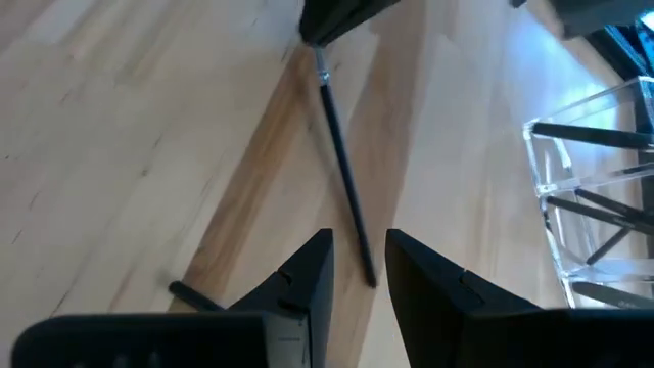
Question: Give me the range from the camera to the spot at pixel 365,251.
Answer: The depth is 16.8 centimeters.

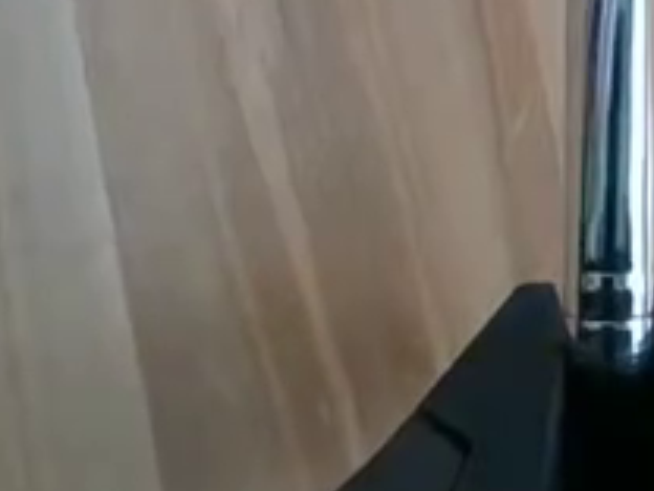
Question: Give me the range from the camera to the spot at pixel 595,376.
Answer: The depth is 8.7 centimeters.

